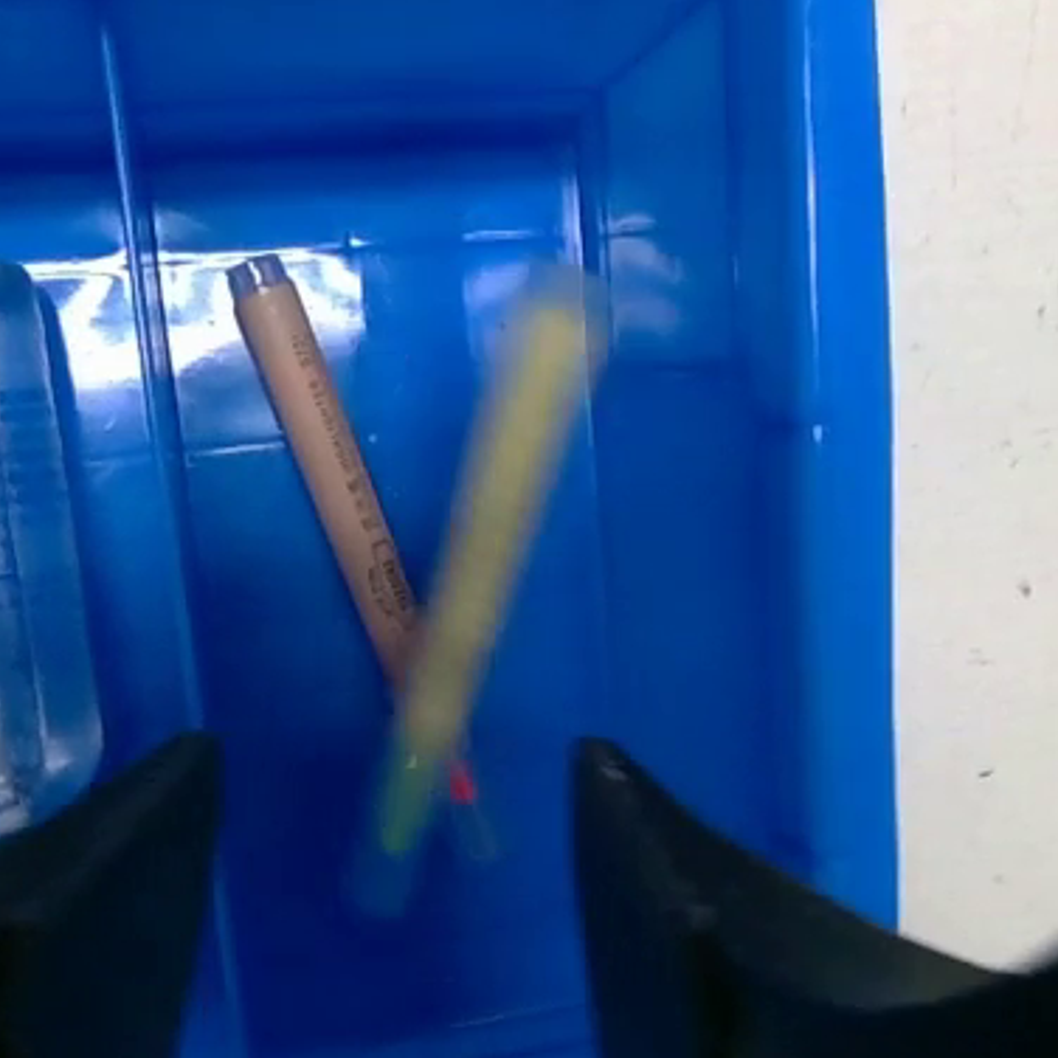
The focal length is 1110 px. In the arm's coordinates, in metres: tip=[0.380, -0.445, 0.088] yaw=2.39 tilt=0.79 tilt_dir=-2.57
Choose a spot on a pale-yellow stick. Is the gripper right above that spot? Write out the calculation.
Pale-yellow stick: at (479, 555)
Where the gripper would land: (323, 682)
Offset right in the image ~ 0.030 m
Offset up in the image ~ 0.023 m
Image right, in the arm's axes = (cos(yaw), sin(yaw)) = (cos(2.39), sin(2.39)) = (-0.731, 0.683)
Image up, in the arm's axes = (-sin(yaw), cos(yaw)) = (-0.683, -0.731)
Move = offset right * image right + offset up * image up = 0.030 * (-0.731, 0.683) + 0.023 * (-0.683, -0.731) = (-0.038, 0.004) m
New position = tip + move = (0.380, -0.445) + (-0.038, 0.004) = (0.342, -0.441) m
Distance to move = sqrt((-0.038)**2 + 0.004**2) = 0.038 m
Lined up (within 0.02 m)? 0.038 >= 0.02, so no
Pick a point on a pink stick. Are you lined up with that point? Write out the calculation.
Pink stick: at (324, 457)
Where the gripper would land: (323, 682)
Offset right in the image ~ 0.000 m
Offset up in the image ~ 0.042 m
Image right, in the arm's axes = (cos(yaw), sin(yaw)) = (cos(2.39), sin(2.39)) = (-0.731, 0.683)
Image up, in the arm's axes = (-sin(yaw), cos(yaw)) = (-0.683, -0.731)
Move = offset right * image right + offset up * image up = 0.000 * (-0.731, 0.683) + 0.042 * (-0.683, -0.731) = (-0.029, -0.031) m
New position = tip + move = (0.380, -0.445) + (-0.029, -0.031) = (0.351, -0.476) m
Distance to move = sqrt((-0.029)**2 + (-0.031)**2) = 0.042 m
Lined up (within 0.02 m)? 0.042 >= 0.02, so no
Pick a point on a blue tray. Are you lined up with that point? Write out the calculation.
Blue tray: at (831, 372)
Where the gripper would land: (323, 682)
Offset right in the image ~ 0.055 m
Offset up in the image ~ 0.050 m
Image right, in the arm's axes = (cos(yaw), sin(yaw)) = (cos(2.39), sin(2.39)) = (-0.731, 0.683)
Image up, in the arm's axes = (-sin(yaw), cos(yaw)) = (-0.683, -0.731)
Move = offset right * image right + offset up * image up = 0.055 * (-0.731, 0.683) + 0.050 * (-0.683, -0.731) = (-0.074, 0.001) m
New position = tip + move = (0.380, -0.445) + (-0.074, 0.001) = (0.306, -0.444) m
Distance to move = sqrt((-0.074)**2 + 0.001**2) = 0.074 m
Lined up (within 0.02 m)? 0.074 >= 0.02, so no
